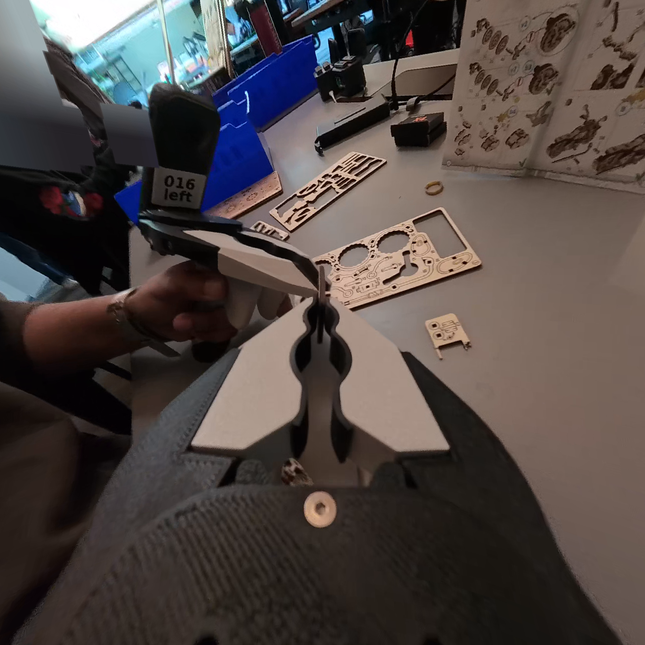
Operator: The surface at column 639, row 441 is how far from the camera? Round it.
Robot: 12 centimeters
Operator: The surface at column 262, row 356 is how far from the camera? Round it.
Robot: 9 centimeters
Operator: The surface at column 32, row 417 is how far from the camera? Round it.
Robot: 24 centimeters
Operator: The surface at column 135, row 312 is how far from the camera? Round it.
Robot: 24 centimeters
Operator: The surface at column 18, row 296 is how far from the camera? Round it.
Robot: 318 centimeters
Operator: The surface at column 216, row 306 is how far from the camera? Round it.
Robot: 23 centimeters
